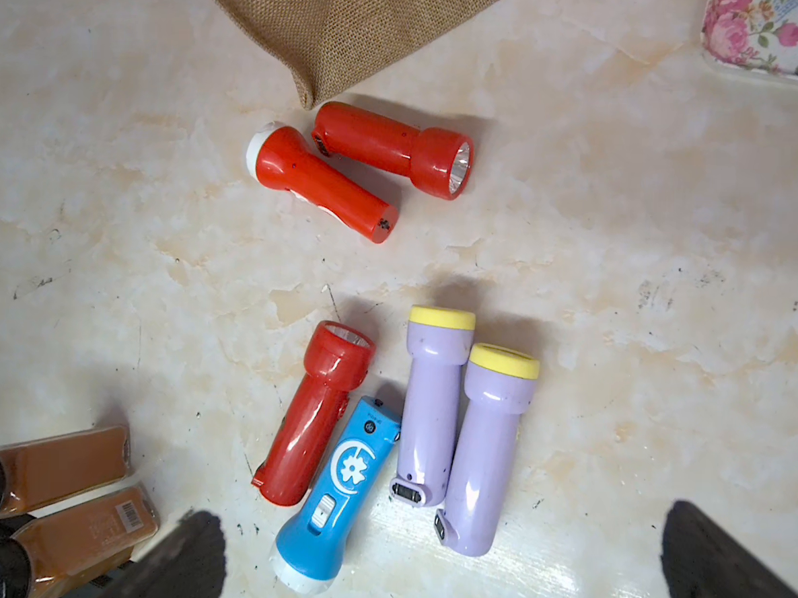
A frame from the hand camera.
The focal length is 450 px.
If tape were laid horizontally from the left edge of the picture, which would it reach only using more tape, the red flashlight at 340,350 or the lilac flashlight at 501,378? -> the lilac flashlight
Which side of the lilac flashlight at 501,378, left or right, should a spoon go if it must sit between the lilac flashlight at 501,378 and the red flashlight at 340,350 in the picture? -> left
